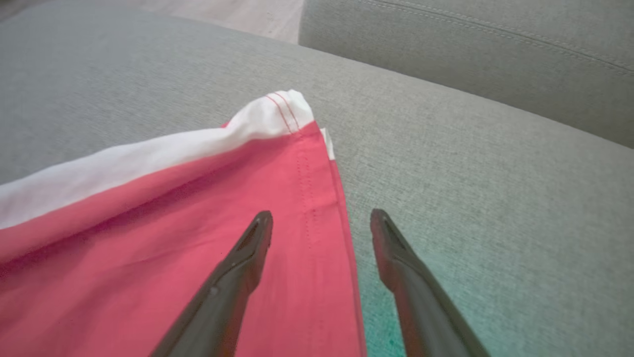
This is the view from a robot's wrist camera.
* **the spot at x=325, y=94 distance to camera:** 17.6 centimeters
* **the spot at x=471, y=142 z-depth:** 14.6 centimeters
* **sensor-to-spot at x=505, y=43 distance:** 26.0 centimeters
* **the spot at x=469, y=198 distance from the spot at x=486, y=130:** 5.5 centimeters
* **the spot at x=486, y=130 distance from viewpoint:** 15.1 centimeters
